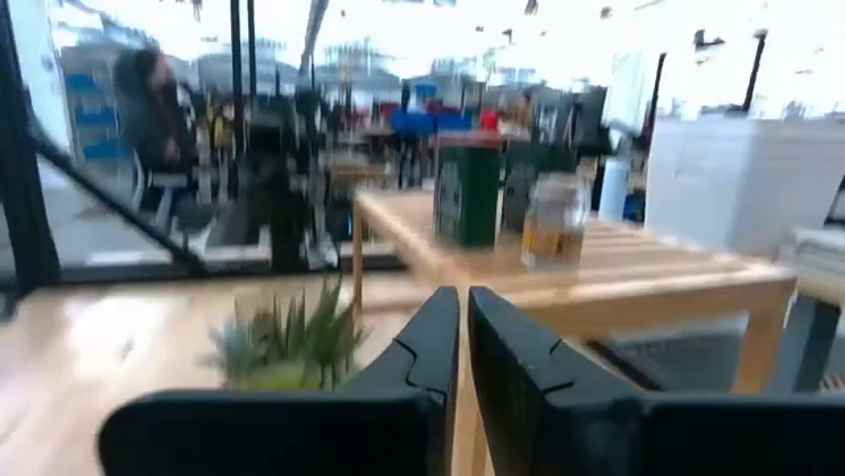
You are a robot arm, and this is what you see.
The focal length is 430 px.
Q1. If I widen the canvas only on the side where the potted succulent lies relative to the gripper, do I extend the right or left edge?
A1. left

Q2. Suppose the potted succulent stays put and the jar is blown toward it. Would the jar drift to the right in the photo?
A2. no

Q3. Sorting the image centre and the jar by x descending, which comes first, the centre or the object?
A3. the object

